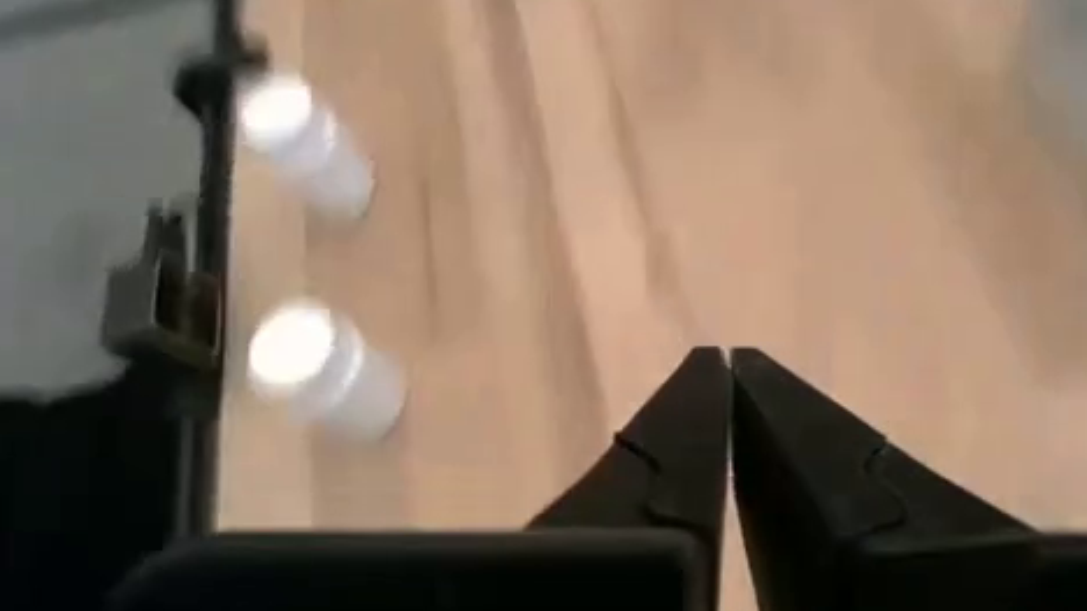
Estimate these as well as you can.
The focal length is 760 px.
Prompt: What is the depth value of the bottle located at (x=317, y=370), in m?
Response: about 0.296 meters

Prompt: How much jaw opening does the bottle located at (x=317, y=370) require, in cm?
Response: about 4.3 centimeters

